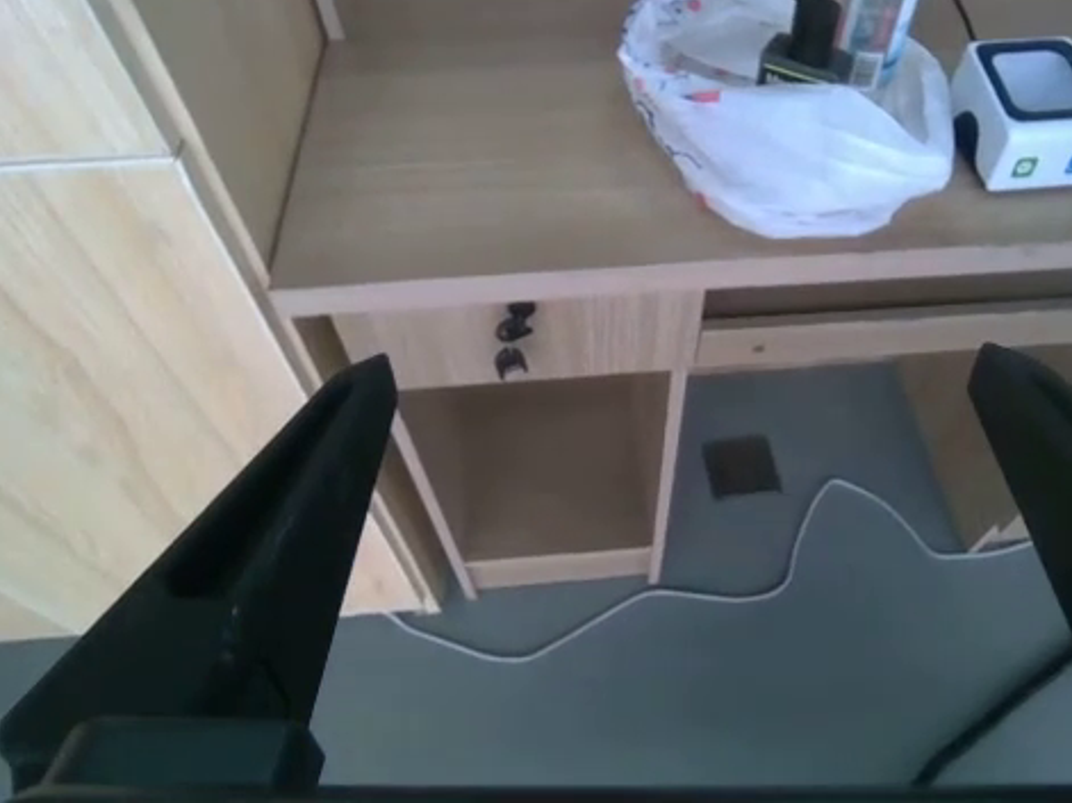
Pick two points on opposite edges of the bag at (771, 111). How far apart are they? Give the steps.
Actual span ≈ 24.9 cm
Edges: (640, 111), (950, 111)
Apparent span = 950 − 640 = 310 px
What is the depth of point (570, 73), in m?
0.69
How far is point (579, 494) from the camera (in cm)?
106.7
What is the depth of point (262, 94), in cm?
55.8
